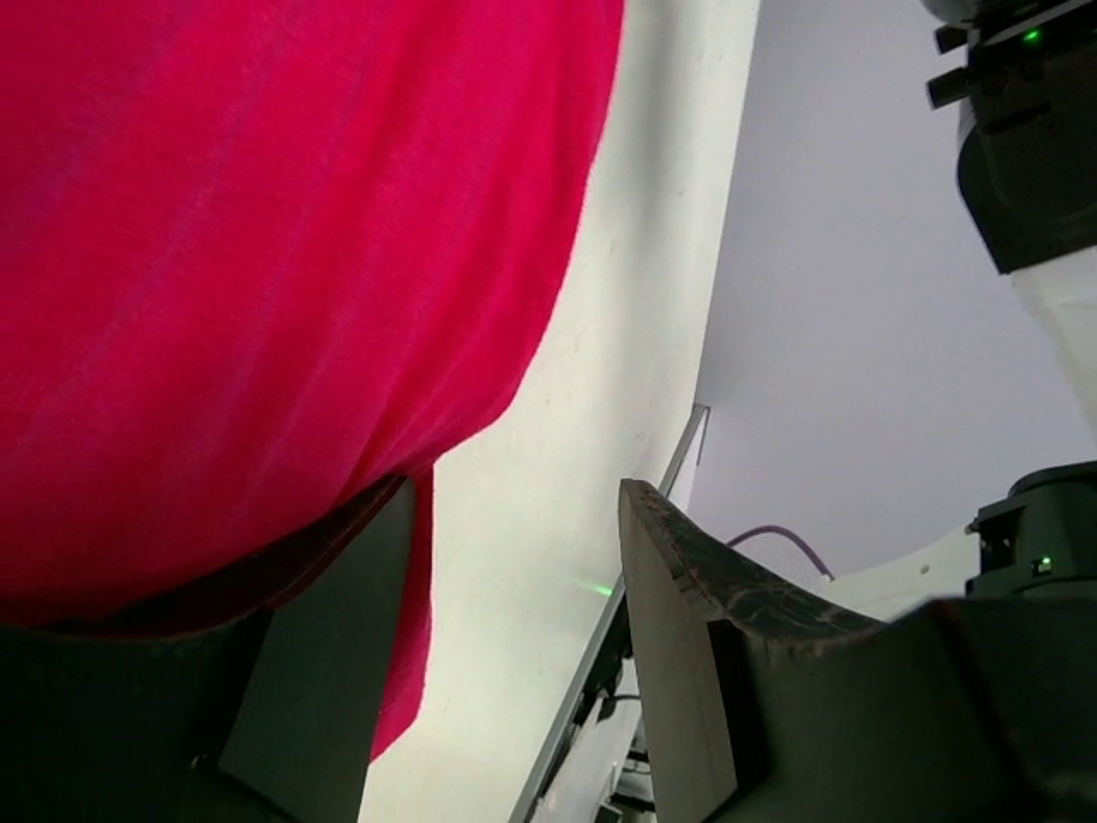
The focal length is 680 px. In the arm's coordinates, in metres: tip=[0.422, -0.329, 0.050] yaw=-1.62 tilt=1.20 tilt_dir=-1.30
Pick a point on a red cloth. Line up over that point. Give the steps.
Red cloth: at (287, 218)
Where the gripper would land: (429, 471)
Gap right in the image ~ -0.034 m
Gap up in the image ~ 0.069 m
Image right, in the arm's axes = (cos(yaw), sin(yaw)) = (cos(-1.62), sin(-1.62)) = (-0.049, -0.999)
Image up, in the arm's axes = (-sin(yaw), cos(yaw)) = (0.999, -0.049)
Move = gap right * image right + gap up * image up = -0.034 * (-0.049, -0.999) + 0.069 * (0.999, -0.049) = (0.071, 0.031) m
New position = tip + move = (0.422, -0.329) + (0.071, 0.031) = (0.493, -0.298) m
Distance to move = sqrt(0.071**2 + 0.031**2) = 0.077 m
Lined up before moving (within 0.02 m)? 0.077 >= 0.02, so no
